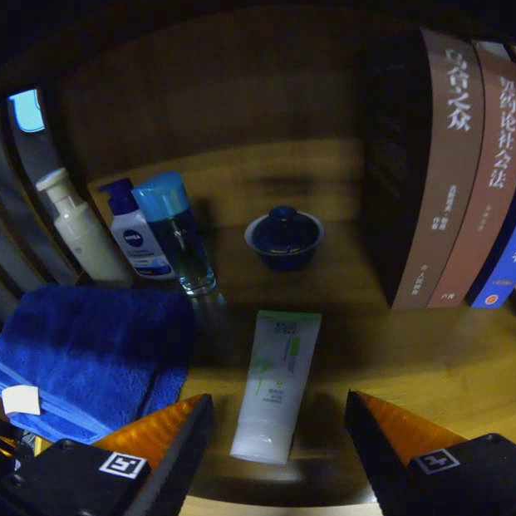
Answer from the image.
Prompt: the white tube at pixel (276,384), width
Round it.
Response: 4cm

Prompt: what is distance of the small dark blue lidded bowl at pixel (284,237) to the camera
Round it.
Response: 24cm

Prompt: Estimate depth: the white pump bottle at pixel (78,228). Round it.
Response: 21cm

